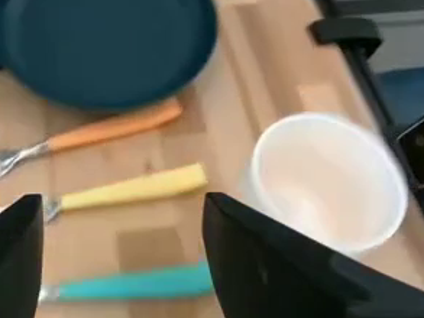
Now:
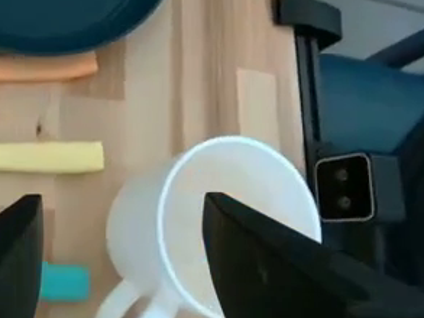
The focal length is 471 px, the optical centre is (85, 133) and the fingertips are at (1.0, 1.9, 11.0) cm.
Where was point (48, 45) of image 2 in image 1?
[137, 100]
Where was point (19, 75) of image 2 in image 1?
[123, 130]
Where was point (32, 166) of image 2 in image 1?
[151, 194]
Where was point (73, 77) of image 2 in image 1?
[164, 122]
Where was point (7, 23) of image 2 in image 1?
[104, 94]
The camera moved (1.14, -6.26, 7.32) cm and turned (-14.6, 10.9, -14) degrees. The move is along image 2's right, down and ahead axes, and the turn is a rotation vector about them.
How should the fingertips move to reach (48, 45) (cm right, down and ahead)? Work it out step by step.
In image 1: (137, 100)
Lens distortion: small
Corrected for the turn = (137, 100) rotated by (14.6, -10.9, 14) degrees = (70, -21)
Parallax in y = -21 - 45 = -66 px
Pixels from centre = -21 - 133 = -154 px
Depth = (focal length × move down - pixels from centre × move ahead) / parallax = (471 × (-6.26) - (-154) × 7.32) / (-66) = (-2948.46 - (-1127.28)) / (-66) = -1821.18 / (-66) = 27.6 cm
Right of the camera = (x - centre x) × depth / focal length = (48 - 85) × 27.6 / 471 = -2.2 cm
Down from the camera = (y - centre y) × depth / focal length = (45 - 133) × 27.6 / 471 = -5.2 cm
From the fingertips = (right, down, depth) - fingertips = (-2.2, -5.2, 27.6) - (1.0, 1.9, 11.0) = (-3.2, -7.1, 16.6) cm
Between the fingers? no
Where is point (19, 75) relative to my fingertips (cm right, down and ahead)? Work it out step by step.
In image 1: (123, 130)
Lens distortion: small
Corrected for the turn = (123, 130) rotated by (14.6, -10.9, 14) degrees = (48, 6)
Parallax in y = 6 - 75 = -69 px
Pixels from centre = 6 - 133 = -127 px
Depth = (focal length × move down - pixels from centre × move ahead) / parallax = (471 × (-6.26) - (-127) × 7.32) / (-69) = (-2948.46 - (-929.64)) / (-69) = -2018.82 / (-69) = 29.3 cm
Right of the camera = (x - centre x) × depth / focal length = (19 - 85) × 29.3 / 471 = -4.1 cm
Down from the camera = (y - centre y) × depth / focal length = (75 - 133) × 29.3 / 471 = -3.6 cm
From the fingertips = (right, down, depth) - fingertips = (-4.1, -3.6, 29.3) - (1.0, 1.9, 11.0) = (-5.1, -5.5, 18.3) cm
Between the fingers? no
